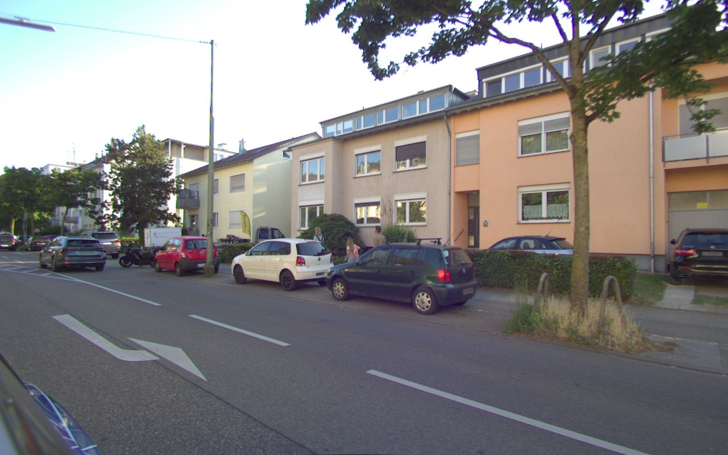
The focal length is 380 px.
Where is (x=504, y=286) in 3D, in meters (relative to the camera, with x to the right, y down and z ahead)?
(4.08, 1.63, 10.59)

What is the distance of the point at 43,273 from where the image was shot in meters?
15.5

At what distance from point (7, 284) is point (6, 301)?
377 centimetres

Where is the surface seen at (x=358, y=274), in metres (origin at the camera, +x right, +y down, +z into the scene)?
(0.00, 1.08, 8.75)

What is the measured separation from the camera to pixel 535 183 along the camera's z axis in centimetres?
1686

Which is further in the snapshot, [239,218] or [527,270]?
[239,218]

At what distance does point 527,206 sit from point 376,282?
11894mm

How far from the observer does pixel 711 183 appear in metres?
13.9

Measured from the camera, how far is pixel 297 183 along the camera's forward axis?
26506 mm

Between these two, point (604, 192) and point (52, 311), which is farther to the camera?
point (604, 192)

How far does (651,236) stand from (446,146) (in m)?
9.71

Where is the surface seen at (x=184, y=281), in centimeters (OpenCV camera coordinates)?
(-600, 187, 1304)

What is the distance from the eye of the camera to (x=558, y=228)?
53.1ft

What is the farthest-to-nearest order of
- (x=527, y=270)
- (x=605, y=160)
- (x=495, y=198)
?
1. (x=495, y=198)
2. (x=605, y=160)
3. (x=527, y=270)

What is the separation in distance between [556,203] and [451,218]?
194 inches

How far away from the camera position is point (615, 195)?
48.8ft

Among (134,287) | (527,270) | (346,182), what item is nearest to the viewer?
(527,270)

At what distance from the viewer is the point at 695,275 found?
1031 centimetres

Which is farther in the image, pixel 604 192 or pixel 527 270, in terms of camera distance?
pixel 604 192

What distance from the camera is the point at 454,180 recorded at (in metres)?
19.7

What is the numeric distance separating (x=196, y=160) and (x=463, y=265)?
46.9 metres

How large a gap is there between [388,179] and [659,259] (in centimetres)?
1322

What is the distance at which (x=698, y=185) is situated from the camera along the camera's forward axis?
14.2m
